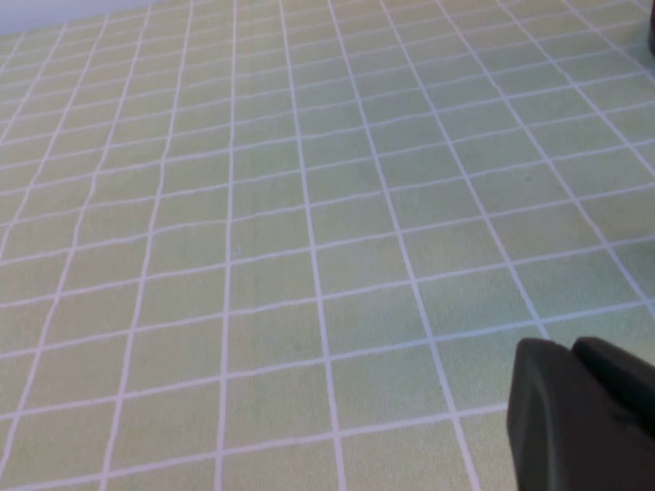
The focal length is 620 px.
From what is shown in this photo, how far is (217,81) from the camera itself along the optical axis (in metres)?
0.51

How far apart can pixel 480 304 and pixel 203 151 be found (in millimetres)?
233

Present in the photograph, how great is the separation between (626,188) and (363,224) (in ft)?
0.46

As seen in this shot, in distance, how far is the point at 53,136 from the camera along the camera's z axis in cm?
48.3

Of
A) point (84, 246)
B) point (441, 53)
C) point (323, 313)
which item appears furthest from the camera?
point (441, 53)

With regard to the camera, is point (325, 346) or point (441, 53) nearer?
point (325, 346)

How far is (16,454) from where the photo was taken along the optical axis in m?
0.27

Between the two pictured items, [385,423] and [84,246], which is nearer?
[385,423]

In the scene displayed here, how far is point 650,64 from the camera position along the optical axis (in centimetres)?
42.1

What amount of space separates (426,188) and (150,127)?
0.743 ft

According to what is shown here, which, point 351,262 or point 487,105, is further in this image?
point 487,105

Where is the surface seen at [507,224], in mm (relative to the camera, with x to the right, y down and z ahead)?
(97, -16, 327)

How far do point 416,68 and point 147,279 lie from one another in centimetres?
26.4

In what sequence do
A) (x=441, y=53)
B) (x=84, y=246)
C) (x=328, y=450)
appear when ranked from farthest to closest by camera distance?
(x=441, y=53) > (x=84, y=246) > (x=328, y=450)

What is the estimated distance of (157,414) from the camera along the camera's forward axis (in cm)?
27.3

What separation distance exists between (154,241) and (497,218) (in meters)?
0.20

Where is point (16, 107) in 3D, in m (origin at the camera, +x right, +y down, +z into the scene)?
(-0.262, -0.125, 0.532)

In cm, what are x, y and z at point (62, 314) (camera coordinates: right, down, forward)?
(-13.9, 3.2, 33.1)

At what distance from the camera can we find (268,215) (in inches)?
14.46

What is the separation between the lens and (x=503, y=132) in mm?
390

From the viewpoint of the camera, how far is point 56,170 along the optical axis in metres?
0.45

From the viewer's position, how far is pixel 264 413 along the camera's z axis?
26.4cm

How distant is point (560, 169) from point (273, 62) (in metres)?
0.27
